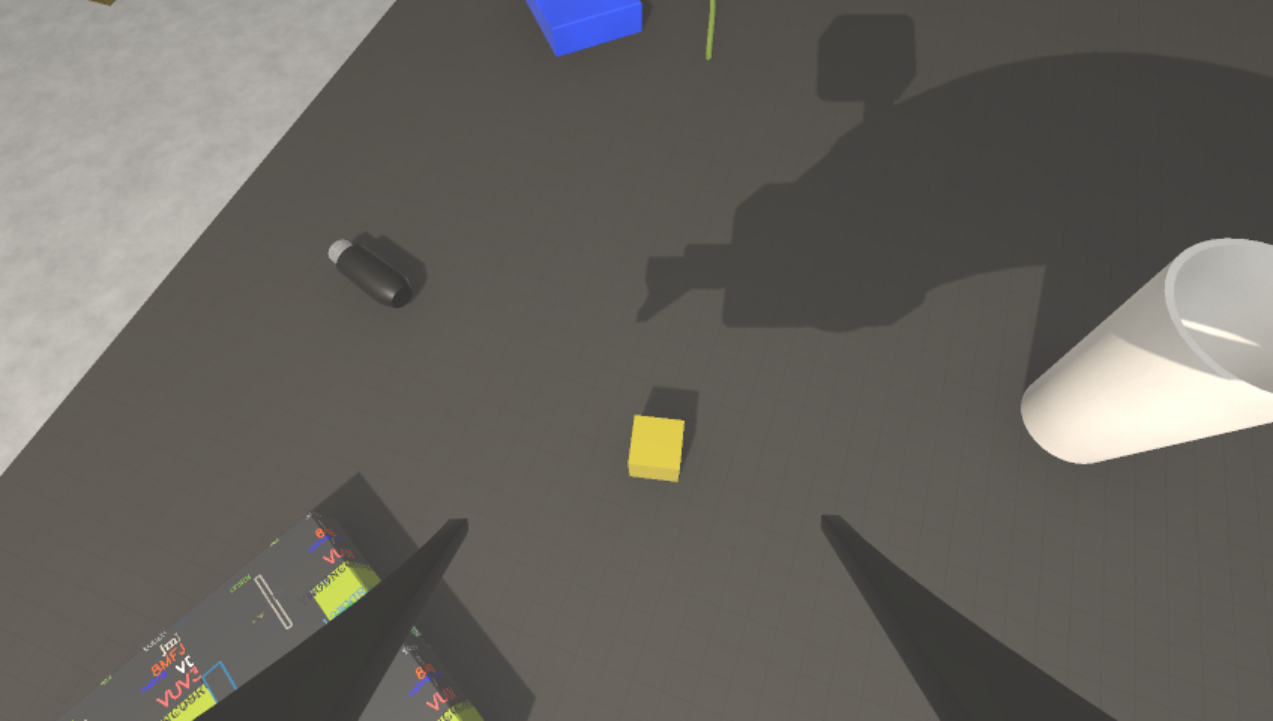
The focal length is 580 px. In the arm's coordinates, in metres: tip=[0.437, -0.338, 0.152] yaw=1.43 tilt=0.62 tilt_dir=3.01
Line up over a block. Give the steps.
Block: at (656, 448)
Going straight down, the gripper lands at: (646, 567)
Gap right in the image ≈ 0.006 m
Gap up in the image ≈ 0.050 m
Image right, in the arm's axes = (cos(yaw), sin(yaw)) = (cos(1.43), sin(1.43)) = (0.140, 0.990)
Image up, in the arm's axes = (-sin(yaw), cos(yaw)) = (-0.990, 0.140)
Move = gap right × image right + gap up × image up = 0.006 × (0.140, 0.990) + 0.050 × (-0.990, 0.140) = (-0.049, 0.013) m
Goal = tip + move = (0.437, -0.338) + (-0.049, 0.013) = (0.388, -0.325) m
Length of the move = √((-0.049)² + 0.013²) = 0.051 m
Lined up already (within 0.02 m)? 0.051 ≥ 0.02, so no
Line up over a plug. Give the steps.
Plug: at (371, 274)
Going straight down, the gripper lands at: (646, 567)
Gap right in the image ≈ -0.149 m
Gap up in the image ≈ 0.153 m
Image right, in the arm's axes = (cos(yaw), sin(yaw)) = (cos(1.43), sin(1.43)) = (0.140, 0.990)
Image up, in the arm's axes = (-sin(yaw), cos(yaw)) = (-0.990, 0.140)
Move = gap right × image right + gap up × image up = -0.149 × (0.140, 0.990) + 0.153 × (-0.990, 0.140) = (-0.172, -0.126) m
Goal = tip + move = (0.437, -0.338) + (-0.172, -0.126) = (0.265, -0.464) m
Length of the move = √((-0.172)² + (-0.126)²) = 0.213 m
Lined up already (within 0.02 m)? 0.213 ≥ 0.02, so no
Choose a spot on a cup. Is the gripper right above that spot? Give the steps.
Cup: at (1161, 367)
Going straight down, the gripper lands at: (646, 567)
Gap right in the image ≈ 0.189 m
Gap up in the image ≈ 0.058 m
Image right, in the arm's axes = (cos(yaw), sin(yaw)) = (cos(1.43), sin(1.43)) = (0.140, 0.990)
Image up, in the arm's axes = (-sin(yaw), cos(yaw)) = (-0.990, 0.140)
Move = gap right × image right + gap up × image up = 0.189 × (0.140, 0.990) + 0.058 × (-0.990, 0.140) = (-0.031, 0.195) m
Goal = tip + move = (0.437, -0.338) + (-0.031, 0.195) = (0.406, -0.143) m
Length of the move = √((-0.031)² + 0.195²) = 0.197 m
Lined up (within 0.02 m)? 0.197 ≥ 0.02, so no
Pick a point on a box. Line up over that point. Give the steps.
Box: at (586, 21)
Going straight down, the gripper lands at: (646, 567)
Gap right in the image ≈ -0.036 m
Gap up in the image ≈ 0.361 m
Image right, in the arm's axes = (cos(yaw), sin(yaw)) = (cos(1.43), sin(1.43)) = (0.140, 0.990)
Image up, in the arm's axes = (-sin(yaw), cos(yaw)) = (-0.990, 0.140)
Move = gap right × image right + gap up × image up = -0.036 × (0.140, 0.990) + 0.361 × (-0.990, 0.140) = (-0.362, 0.015) m
Goal = tip + move = (0.437, -0.338) + (-0.362, 0.015) = (0.075, -0.323) m
Length of the move = √((-0.362)² + 0.015²) = 0.362 m
Lined up already (within 0.02 m)? 0.362 ≥ 0.02, so no
